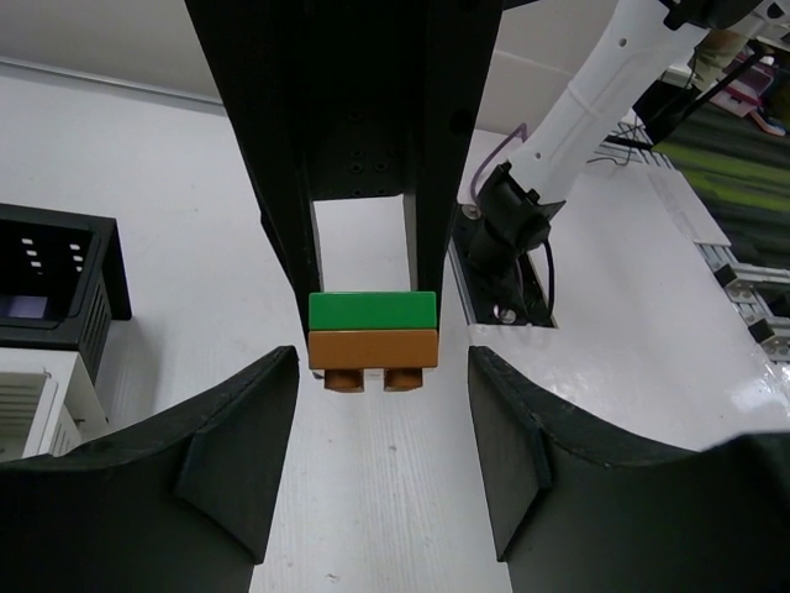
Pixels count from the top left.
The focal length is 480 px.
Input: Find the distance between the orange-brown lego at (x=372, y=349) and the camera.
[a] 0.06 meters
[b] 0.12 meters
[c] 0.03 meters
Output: b
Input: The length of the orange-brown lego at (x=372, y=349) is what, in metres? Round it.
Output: 0.03 meters
